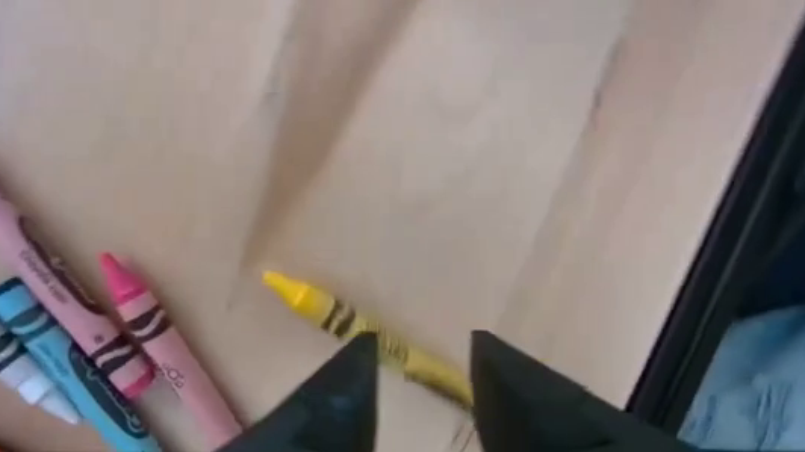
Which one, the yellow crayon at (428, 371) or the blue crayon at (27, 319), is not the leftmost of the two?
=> The yellow crayon
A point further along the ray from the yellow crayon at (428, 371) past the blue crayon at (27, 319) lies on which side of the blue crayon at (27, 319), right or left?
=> Left
